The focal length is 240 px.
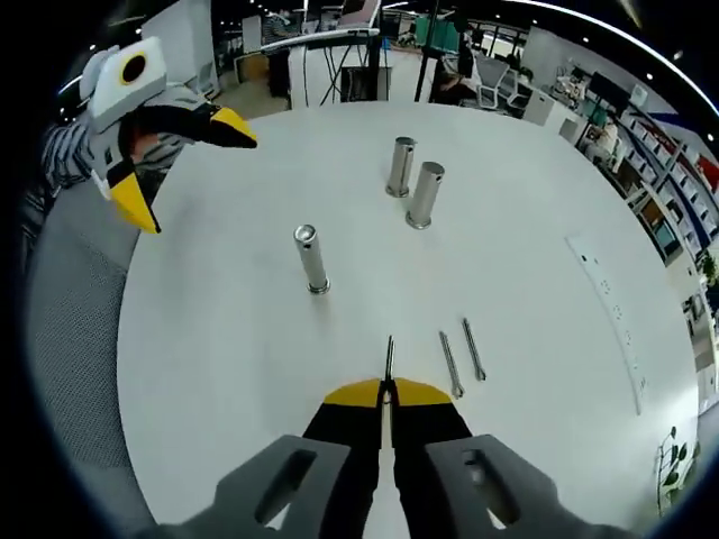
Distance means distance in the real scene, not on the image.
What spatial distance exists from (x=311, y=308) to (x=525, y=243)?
0.832 feet

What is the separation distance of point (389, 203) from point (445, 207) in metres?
0.067

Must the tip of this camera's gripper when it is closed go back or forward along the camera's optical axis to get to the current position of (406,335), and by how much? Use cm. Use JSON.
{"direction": "forward", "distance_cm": 5.6}

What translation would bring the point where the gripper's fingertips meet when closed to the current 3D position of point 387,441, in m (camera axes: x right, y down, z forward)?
(0.005, 0.057, 0.012)

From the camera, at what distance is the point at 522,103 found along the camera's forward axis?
2.094m

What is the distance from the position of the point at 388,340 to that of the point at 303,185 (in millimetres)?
204

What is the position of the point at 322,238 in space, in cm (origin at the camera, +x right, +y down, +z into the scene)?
(-4.9, -3.5, 22.4)

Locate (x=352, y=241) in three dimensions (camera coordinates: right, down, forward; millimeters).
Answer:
(-21, -31, 225)

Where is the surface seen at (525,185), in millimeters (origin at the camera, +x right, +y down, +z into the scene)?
(256, -150, 322)

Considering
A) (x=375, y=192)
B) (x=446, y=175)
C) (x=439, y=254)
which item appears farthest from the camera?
(x=446, y=175)

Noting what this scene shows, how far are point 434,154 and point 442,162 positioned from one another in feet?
0.075

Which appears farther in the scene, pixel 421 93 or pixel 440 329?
pixel 421 93

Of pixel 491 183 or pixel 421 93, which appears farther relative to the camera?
pixel 421 93

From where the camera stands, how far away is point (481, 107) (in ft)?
5.538

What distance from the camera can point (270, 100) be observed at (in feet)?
7.362

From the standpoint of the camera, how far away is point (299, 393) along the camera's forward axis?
0.151 metres

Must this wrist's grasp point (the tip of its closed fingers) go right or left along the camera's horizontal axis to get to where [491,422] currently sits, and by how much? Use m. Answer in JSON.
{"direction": "right", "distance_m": 0.090}

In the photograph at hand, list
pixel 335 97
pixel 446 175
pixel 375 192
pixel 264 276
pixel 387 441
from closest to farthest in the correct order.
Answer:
pixel 387 441 < pixel 264 276 < pixel 375 192 < pixel 446 175 < pixel 335 97

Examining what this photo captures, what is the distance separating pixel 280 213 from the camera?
0.237m

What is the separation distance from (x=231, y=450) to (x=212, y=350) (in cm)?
8.5

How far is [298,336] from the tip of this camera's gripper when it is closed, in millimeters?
80

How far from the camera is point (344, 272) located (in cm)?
20.7

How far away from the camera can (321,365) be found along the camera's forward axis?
16.4 centimetres

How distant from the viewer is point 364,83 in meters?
1.772

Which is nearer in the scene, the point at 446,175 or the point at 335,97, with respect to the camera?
the point at 446,175

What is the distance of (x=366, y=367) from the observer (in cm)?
16.6

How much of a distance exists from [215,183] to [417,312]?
31.5cm
